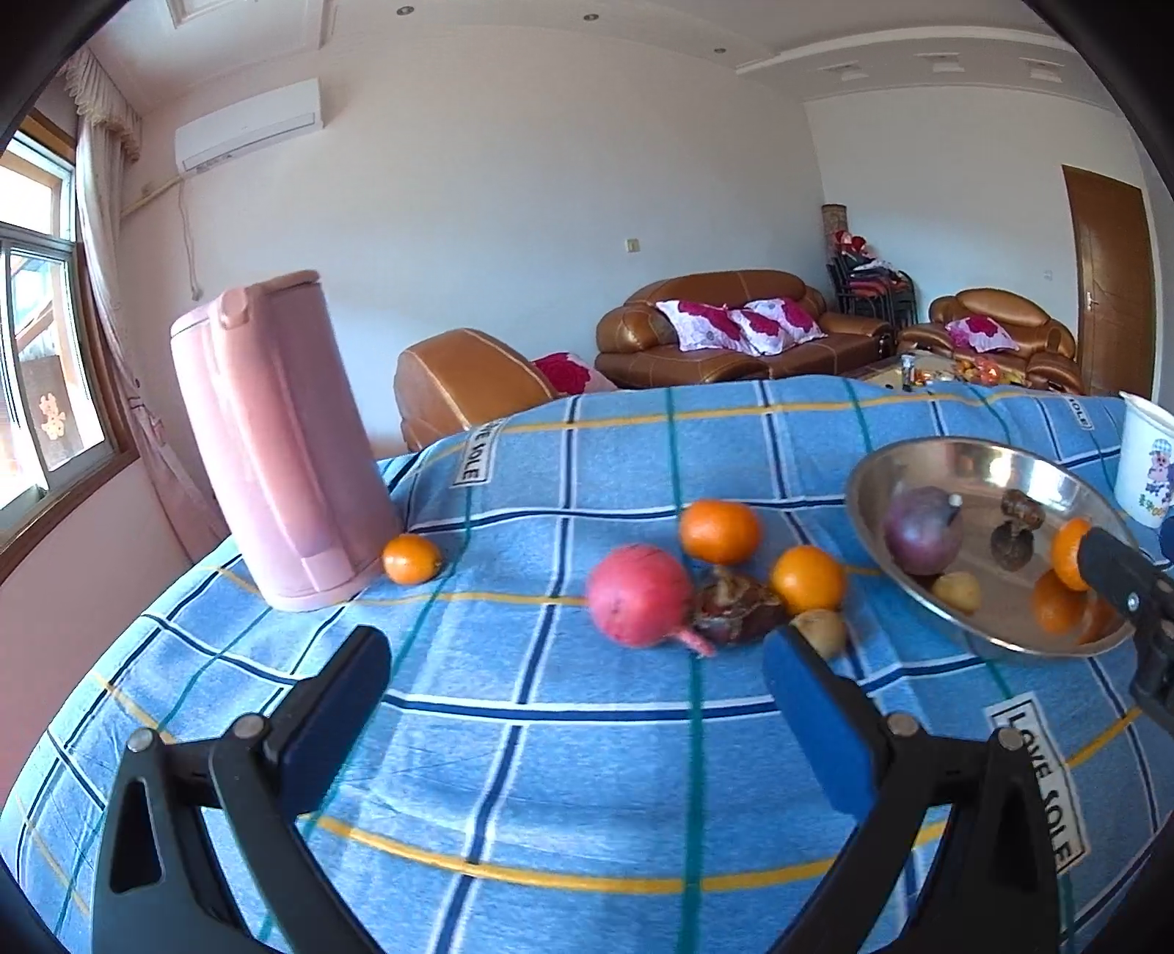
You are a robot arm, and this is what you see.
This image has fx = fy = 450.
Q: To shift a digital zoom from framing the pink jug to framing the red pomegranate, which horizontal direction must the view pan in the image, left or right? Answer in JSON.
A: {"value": "right"}
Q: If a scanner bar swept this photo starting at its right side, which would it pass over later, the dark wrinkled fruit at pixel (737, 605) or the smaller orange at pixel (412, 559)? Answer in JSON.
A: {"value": "the smaller orange"}
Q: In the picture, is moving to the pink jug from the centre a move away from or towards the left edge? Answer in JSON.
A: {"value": "towards"}
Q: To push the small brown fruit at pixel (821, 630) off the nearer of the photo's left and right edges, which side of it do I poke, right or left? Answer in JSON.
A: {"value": "left"}
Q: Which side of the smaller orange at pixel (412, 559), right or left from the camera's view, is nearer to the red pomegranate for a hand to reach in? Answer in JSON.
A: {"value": "right"}
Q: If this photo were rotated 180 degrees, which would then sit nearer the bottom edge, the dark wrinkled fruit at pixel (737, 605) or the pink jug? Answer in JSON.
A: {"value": "the pink jug"}
